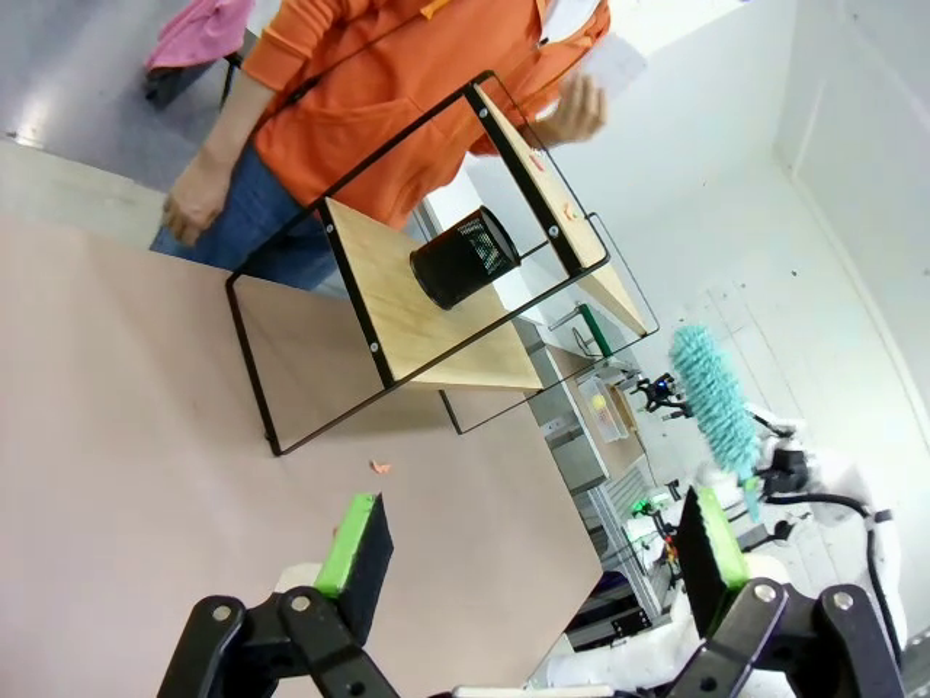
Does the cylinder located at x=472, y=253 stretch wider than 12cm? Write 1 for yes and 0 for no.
0
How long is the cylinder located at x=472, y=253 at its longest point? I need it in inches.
Maybe 4.4in.
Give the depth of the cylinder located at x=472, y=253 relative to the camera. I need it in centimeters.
Its depth is about 55.9cm.
